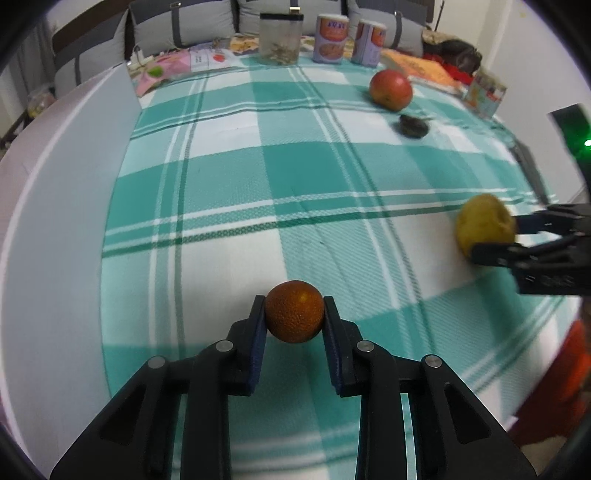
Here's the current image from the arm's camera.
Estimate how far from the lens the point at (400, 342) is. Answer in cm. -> 13.5 centimetres
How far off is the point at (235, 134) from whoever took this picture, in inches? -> 8.8 inches
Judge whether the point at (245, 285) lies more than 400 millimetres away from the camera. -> No
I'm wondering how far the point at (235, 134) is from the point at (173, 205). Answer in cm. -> 10.6 centimetres
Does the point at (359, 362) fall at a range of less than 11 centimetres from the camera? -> Yes
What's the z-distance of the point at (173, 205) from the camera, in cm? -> 17.8 centimetres
